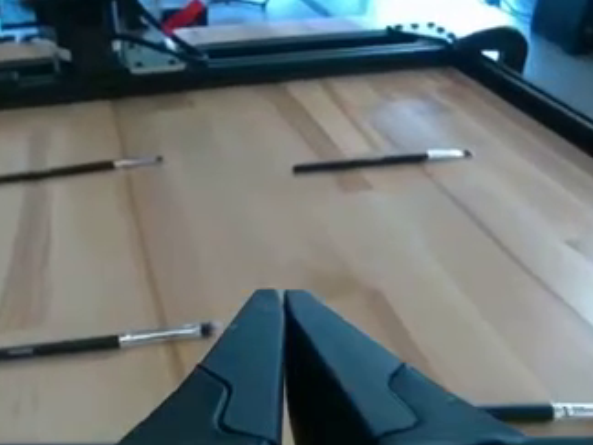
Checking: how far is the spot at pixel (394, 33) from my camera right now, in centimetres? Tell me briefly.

Somewhere near 65.5 cm.

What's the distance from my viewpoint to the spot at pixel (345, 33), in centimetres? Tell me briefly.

I'd say 65.5 cm.

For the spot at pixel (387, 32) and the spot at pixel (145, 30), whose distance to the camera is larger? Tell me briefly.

The spot at pixel (387, 32) is the more distant one.

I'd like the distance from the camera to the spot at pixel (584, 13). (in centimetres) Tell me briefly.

Approximately 313.1 cm.

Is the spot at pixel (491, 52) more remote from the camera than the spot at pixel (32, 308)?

yes

